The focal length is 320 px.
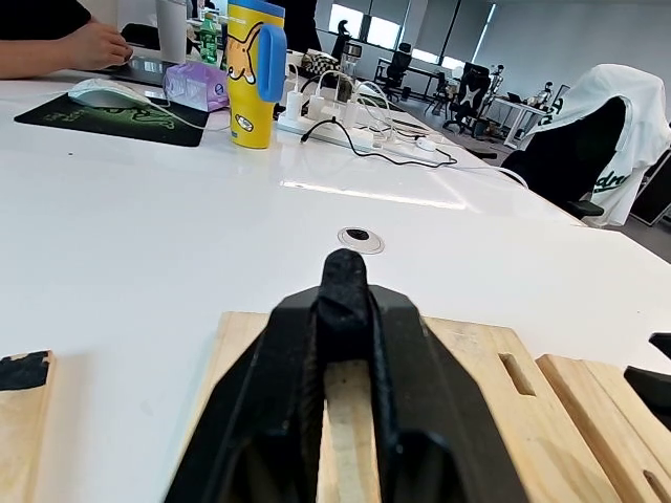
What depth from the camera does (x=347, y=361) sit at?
0.256ft

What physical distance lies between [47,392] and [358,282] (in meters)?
0.175

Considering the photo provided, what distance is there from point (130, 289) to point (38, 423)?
9.9cm

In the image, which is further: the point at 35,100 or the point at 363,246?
the point at 35,100

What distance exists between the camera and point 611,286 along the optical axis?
409 millimetres

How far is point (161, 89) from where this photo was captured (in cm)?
60.4

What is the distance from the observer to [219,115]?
562mm

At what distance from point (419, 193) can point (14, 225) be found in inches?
18.46

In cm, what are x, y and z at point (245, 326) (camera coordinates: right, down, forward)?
(-5.9, 3.2, 19.5)

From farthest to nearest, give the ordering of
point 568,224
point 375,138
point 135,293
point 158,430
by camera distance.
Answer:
point 375,138
point 568,224
point 135,293
point 158,430

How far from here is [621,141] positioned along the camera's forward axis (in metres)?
1.267

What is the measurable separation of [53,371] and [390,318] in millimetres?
193

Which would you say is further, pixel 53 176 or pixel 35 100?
pixel 35 100

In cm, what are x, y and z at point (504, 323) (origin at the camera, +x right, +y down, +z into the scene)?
(15.1, 4.6, 29.6)

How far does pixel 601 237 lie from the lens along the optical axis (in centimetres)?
54.8

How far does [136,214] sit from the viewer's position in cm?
29.0

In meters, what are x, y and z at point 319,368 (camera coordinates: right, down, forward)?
(-0.005, 0.022, 0.073)

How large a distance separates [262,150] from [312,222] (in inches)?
8.33

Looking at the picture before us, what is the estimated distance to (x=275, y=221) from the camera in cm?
33.7

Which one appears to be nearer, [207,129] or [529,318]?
[529,318]

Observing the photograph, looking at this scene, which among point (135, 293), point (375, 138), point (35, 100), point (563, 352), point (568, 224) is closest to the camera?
point (135, 293)

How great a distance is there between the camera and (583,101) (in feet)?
4.383

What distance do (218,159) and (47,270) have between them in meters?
0.258
